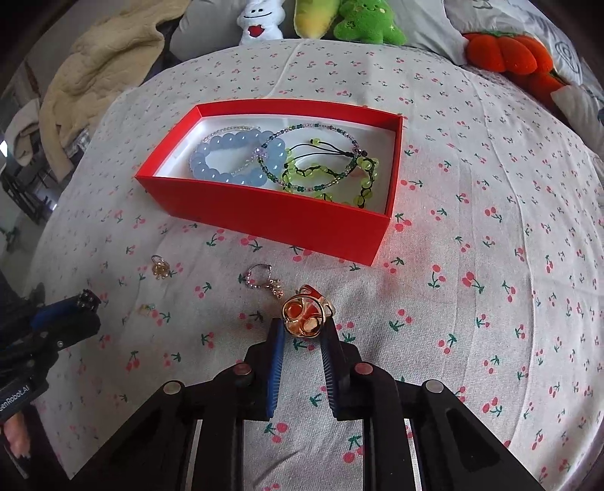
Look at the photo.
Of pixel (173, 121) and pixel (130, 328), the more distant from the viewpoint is pixel (173, 121).
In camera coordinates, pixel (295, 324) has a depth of 122 millimeters.
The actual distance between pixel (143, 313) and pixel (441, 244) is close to 224 millimeters.
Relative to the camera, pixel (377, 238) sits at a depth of 113 millimeters.
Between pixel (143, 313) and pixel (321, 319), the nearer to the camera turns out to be pixel (321, 319).
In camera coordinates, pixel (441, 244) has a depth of 143 millimeters.
